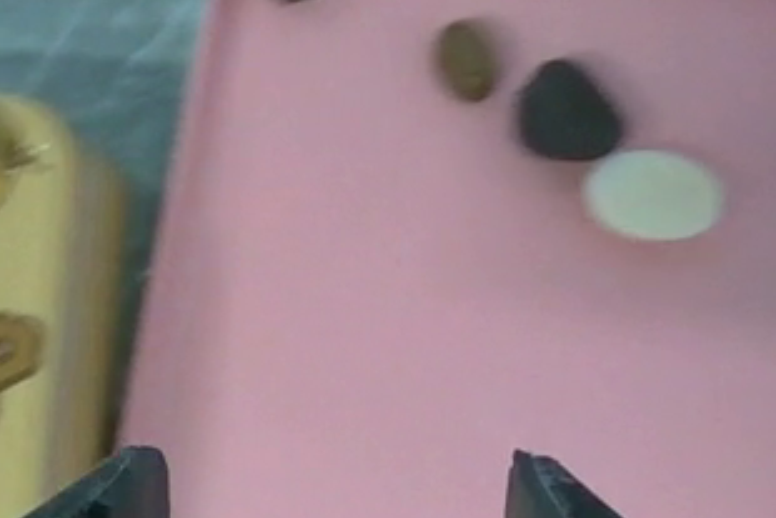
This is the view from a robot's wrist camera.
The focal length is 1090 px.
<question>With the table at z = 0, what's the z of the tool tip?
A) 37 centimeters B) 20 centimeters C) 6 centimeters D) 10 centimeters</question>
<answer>B</answer>
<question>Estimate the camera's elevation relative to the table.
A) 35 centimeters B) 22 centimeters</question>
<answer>A</answer>
